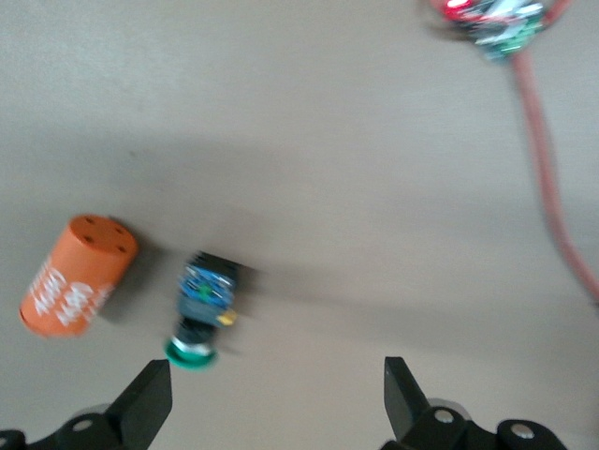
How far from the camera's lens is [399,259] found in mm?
264

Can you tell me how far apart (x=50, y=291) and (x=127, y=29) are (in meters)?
0.179

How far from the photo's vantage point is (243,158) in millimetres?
251

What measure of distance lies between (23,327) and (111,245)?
13.4 centimetres

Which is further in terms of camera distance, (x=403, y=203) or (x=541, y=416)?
(x=541, y=416)

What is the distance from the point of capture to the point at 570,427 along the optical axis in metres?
0.293

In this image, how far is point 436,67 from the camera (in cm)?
22.9

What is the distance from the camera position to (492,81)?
0.752 ft

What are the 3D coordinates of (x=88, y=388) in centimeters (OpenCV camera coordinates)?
(-18.4, 13.7, 30.9)

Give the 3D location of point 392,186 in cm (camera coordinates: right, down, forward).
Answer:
(6.2, -3.0, 25.0)

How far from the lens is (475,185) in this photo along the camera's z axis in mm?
247

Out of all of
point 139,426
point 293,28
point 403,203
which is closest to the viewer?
point 139,426

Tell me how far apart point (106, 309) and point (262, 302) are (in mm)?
128

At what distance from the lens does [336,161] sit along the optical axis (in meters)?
0.248

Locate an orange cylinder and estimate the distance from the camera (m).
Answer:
[76, 277], 0.236 m

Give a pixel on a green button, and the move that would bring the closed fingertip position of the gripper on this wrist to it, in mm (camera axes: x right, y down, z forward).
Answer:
(202, 310), offset (-59, -6, 87)

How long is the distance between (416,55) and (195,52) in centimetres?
14.3

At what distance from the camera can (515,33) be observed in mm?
212
